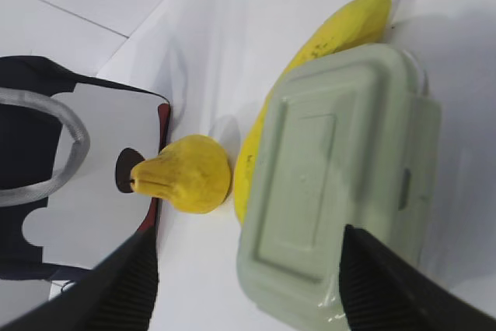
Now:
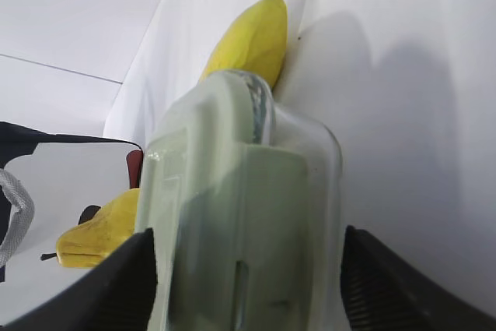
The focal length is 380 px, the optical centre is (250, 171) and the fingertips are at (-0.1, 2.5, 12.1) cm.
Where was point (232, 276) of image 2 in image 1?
[401, 177]
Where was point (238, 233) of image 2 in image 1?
[407, 151]
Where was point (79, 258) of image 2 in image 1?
[153, 186]
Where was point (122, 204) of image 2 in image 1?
[190, 144]
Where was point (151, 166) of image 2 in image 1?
[283, 109]
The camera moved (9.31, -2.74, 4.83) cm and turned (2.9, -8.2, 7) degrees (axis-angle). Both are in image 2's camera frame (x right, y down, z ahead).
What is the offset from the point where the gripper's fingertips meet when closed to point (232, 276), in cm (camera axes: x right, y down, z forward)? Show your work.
Same point in image 1: (401, 177)
Lens distortion: small
Corrected for the turn = (401, 177) rotated by (-2.9, 8.2, -7) degrees = (469, 174)
Shift in x = 469 - 232 = 237 px
Pixels from centre = 469 - 250 = 219 px
Depth = (focal length * move right - pixels from centre * move ahead) / shift = (380 * 9.31 - 219 * 4.83) / 237 = (3537.8 - 1057.77) / 237 = 2480.03 / 237 = 10.5 cm
Right of the camera = (x - centre x) * depth / focal length = (232 - 250) * 10.5 / 380 = -0.5 cm
Down from the camera = (y - centre y) * depth / focal length = (276 - 171) * 10.5 / 380 = 2.9 cm
From the fingertips = (right, down, depth) - fingertips = (-0.5, 2.9, 10.5) - (-0.1, 2.5, 12.1) = (-0.4, 0.4, -1.6) cm
Would the fingertips close on that exact spot? yes
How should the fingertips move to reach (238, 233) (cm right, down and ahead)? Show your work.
Same point in image 1: (407, 151)
Lens distortion: small
Corrected for the turn = (407, 151) rotated by (-2.9, 8.2, -7) degrees = (472, 146)
Shift in x = 472 - 238 = 234 px
Pixels from centre = 472 - 250 = 222 px
Depth = (focal length * move right - pixels from centre * move ahead) / shift = (380 * 9.31 - 222 * 4.83) / 234 = (3537.8 - 1072.26) / 234 = 2465.54 / 234 = 10.5 cm
Right of the camera = (x - centre x) * depth / focal length = (238 - 250) * 10.5 / 380 = -0.3 cm
Down from the camera = (y - centre y) * depth / focal length = (233 - 171) * 10.5 / 380 = 1.7 cm
From the fingertips = (right, down, depth) - fingertips = (-0.3, 1.7, 10.5) - (-0.1, 2.5, 12.1) = (-0.2, -0.8, -1.6) cm
Would the fingertips close on that exact spot? maybe
